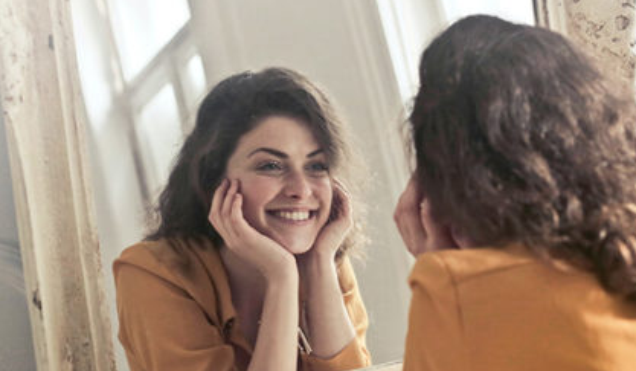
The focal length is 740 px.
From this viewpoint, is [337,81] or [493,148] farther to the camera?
[337,81]

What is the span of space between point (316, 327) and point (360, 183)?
24 cm

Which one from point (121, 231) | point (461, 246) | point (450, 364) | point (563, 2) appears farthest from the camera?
point (563, 2)

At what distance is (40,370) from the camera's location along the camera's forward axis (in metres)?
0.96

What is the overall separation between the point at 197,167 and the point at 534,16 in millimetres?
731

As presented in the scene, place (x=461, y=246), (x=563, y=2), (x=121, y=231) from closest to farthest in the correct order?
1. (x=461, y=246)
2. (x=121, y=231)
3. (x=563, y=2)

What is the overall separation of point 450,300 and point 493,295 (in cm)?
4

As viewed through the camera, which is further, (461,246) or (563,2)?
(563,2)

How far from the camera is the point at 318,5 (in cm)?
120

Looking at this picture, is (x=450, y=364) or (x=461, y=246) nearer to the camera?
(x=450, y=364)

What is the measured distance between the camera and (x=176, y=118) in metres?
1.09

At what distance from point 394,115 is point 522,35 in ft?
1.25

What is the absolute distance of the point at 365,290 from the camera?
1.18m

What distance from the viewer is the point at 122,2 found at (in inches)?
42.5

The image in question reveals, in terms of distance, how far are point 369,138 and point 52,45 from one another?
1.63 feet

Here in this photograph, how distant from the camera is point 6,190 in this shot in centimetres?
118

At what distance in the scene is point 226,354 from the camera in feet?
3.52

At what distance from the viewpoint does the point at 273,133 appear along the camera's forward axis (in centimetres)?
113

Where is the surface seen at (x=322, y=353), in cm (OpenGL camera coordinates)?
(1, -26, -113)

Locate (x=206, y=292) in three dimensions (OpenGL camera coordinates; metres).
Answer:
(-0.16, -0.16, -1.08)

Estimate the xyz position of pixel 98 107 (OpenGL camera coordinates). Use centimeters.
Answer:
(-31, 11, -105)

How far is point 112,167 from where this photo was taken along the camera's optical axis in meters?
1.05

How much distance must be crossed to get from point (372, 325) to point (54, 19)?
2.16 feet
